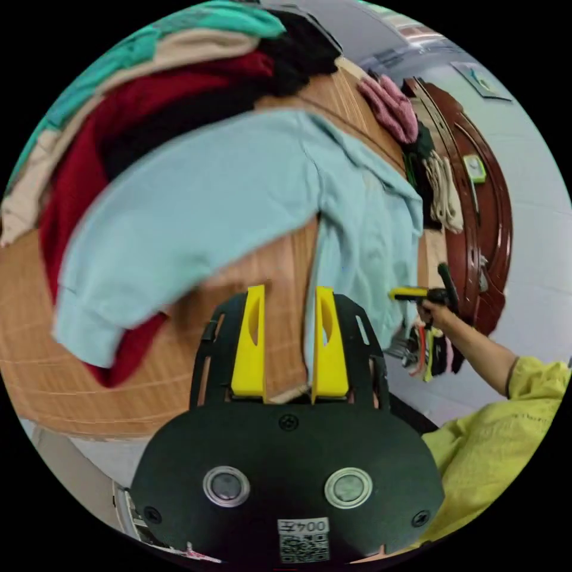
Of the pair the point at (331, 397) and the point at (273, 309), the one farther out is the point at (273, 309).
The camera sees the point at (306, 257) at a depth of 34.0 cm.
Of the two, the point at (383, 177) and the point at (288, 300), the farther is the point at (383, 177).
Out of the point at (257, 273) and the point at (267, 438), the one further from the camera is the point at (257, 273).
